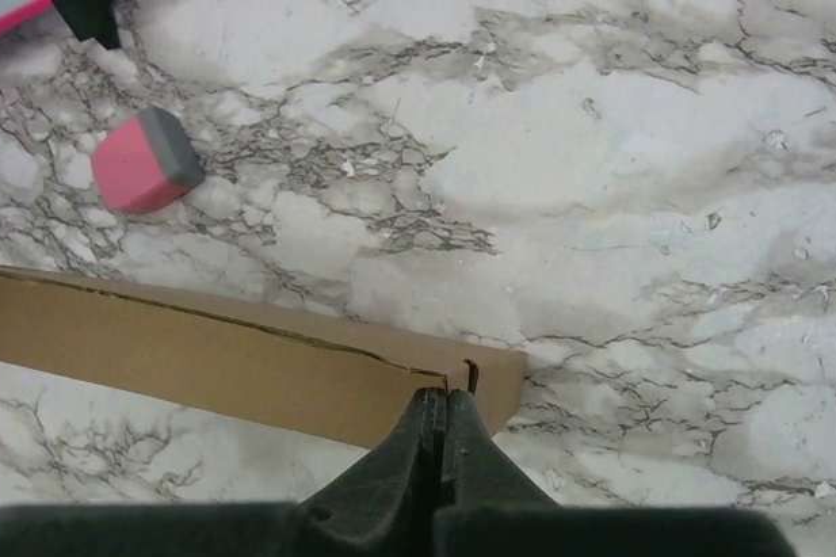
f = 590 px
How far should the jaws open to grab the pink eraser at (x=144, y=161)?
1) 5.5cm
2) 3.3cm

1

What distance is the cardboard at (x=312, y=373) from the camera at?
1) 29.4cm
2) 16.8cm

2

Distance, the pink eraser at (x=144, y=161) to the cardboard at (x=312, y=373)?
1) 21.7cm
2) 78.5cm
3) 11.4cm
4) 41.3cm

1

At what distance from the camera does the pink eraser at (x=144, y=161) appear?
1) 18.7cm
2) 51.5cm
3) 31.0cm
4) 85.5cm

3

